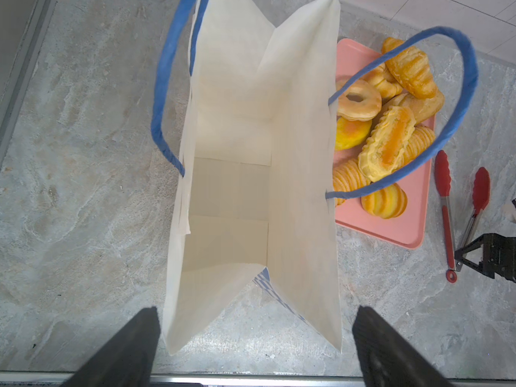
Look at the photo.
Prompt: Would the bread at [382, 155] be too wide for fingers opened to 10 cm?
a: Yes b: No
Response: b

Prompt: When the pink tray at [402, 231] is moved to the bread at [382, 155], is the motion up or down in the image?
a: down b: up
Response: b

